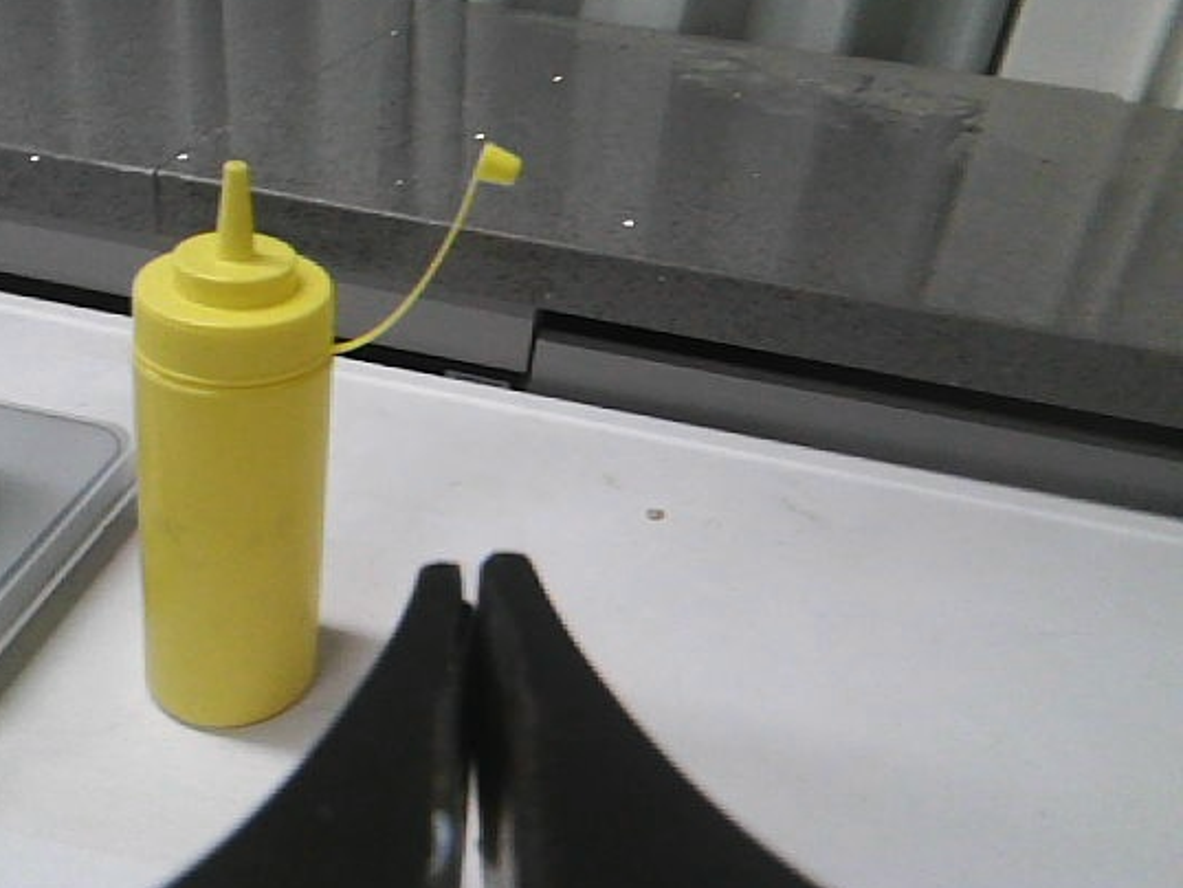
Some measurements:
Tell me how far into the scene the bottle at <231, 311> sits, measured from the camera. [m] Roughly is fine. 0.32 m
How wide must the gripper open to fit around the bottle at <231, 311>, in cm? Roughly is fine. 6 cm
